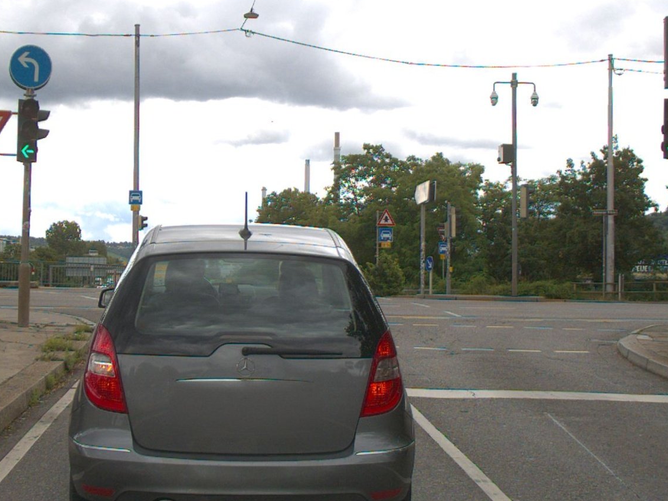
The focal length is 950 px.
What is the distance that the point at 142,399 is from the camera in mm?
4314

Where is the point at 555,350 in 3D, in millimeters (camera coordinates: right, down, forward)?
(3211, 1389, 14209)

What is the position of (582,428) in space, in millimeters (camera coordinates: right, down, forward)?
(2037, 1391, 8062)

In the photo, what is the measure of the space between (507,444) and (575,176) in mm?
44292

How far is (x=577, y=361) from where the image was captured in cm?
1306

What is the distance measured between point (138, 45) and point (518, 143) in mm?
22377

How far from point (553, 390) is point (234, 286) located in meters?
4.74

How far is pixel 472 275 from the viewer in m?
51.3

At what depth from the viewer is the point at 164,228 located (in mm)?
4955

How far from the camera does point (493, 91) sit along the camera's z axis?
28267mm

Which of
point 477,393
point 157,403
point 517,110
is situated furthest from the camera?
point 517,110

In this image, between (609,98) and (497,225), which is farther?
(497,225)

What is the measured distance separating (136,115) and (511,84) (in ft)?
70.1

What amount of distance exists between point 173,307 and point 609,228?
45.2 m

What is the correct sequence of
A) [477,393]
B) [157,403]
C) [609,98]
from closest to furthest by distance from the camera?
1. [157,403]
2. [477,393]
3. [609,98]

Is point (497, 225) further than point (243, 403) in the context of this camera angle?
Yes

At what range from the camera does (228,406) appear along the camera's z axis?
4.37 m

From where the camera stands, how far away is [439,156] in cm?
6054

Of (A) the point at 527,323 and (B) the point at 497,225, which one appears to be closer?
(A) the point at 527,323

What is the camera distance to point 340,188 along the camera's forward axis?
7364 cm

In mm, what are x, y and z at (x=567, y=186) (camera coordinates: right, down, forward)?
(12245, -3236, 51277)

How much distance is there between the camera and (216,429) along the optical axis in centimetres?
438

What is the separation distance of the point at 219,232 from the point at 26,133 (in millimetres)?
9510
